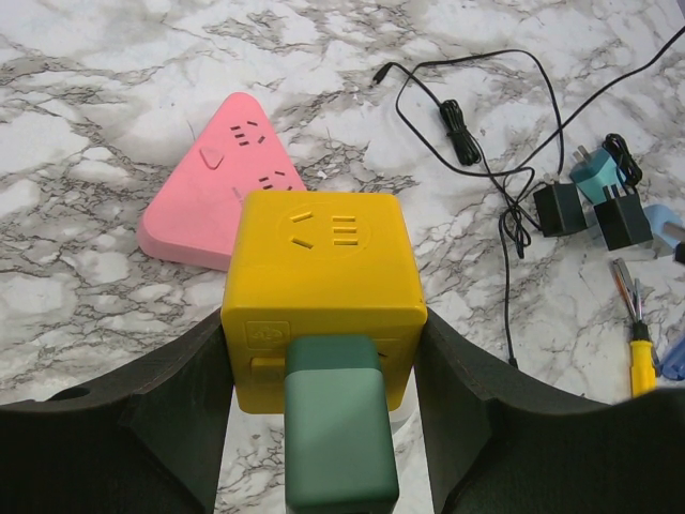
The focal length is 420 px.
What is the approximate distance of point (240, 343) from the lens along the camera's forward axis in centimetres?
12.1

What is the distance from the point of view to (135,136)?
303 millimetres

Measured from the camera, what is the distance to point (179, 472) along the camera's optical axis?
0.09 metres

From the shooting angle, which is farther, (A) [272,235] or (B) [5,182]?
(B) [5,182]

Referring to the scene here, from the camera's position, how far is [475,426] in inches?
3.03

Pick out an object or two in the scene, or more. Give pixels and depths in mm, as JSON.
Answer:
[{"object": "green plug", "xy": [337, 429], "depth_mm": 100}, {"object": "pink triangular socket block", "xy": [209, 187], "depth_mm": 271}, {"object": "yellow cube socket", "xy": [322, 283], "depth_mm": 121}]

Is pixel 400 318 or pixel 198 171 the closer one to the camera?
pixel 400 318

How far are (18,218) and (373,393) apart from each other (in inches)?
10.83

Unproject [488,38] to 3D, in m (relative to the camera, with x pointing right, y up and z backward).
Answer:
(0.158, 0.248, -0.460)

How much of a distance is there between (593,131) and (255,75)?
1.284 feet

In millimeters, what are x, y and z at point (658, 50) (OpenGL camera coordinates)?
(434, 293, -576)

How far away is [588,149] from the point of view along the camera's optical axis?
1.565 feet

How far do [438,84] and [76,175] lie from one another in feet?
1.08

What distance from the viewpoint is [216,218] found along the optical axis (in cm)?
26.7

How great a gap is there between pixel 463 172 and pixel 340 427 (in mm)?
347

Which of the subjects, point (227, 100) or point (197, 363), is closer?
point (197, 363)

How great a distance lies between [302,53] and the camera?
36.9 cm

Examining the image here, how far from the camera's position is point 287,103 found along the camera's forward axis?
0.35 meters
